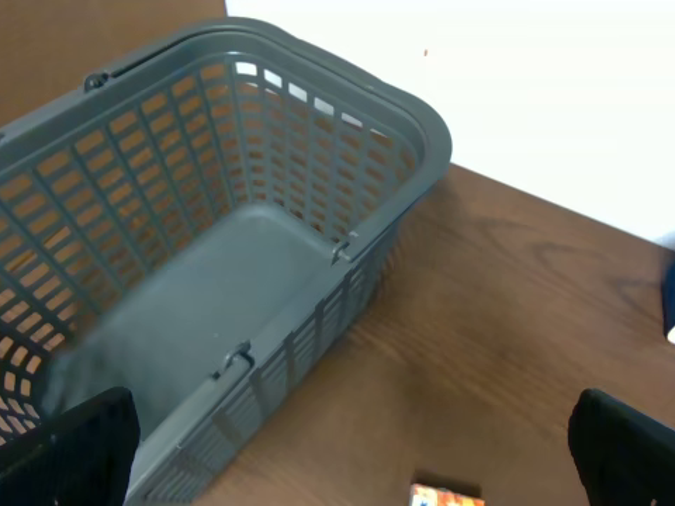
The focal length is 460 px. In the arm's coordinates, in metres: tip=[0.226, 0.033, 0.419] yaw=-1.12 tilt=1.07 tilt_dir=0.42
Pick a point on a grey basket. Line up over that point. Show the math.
Grey basket: pixel (421, 127)
Where the gripper would land: below the picture
Offset right in the picture ≈ 0.067 m
Offset up in the picture ≈ 0.281 m
Picture right, in the arm's axes = (cos(yaw), sin(yaw)) = (cos(-1.12), sin(-1.12)) = (0.436, -0.900)
Picture up, in the arm's axes = (-sin(yaw), cos(yaw)) = (0.900, 0.436)
Move = offset right × picture right + offset up × picture up = 0.067 × (0.436, -0.900) + 0.281 × (0.900, 0.436) = (0.282, 0.062) m
Goal = tip + move = (0.226, 0.033) + (0.282, 0.062) = (0.508, 0.095) m
Distance to move = √(0.282² + 0.062²) = 0.289 m
Lined up before the move (within 0.02 m)? 0.289 ≥ 0.02, so no
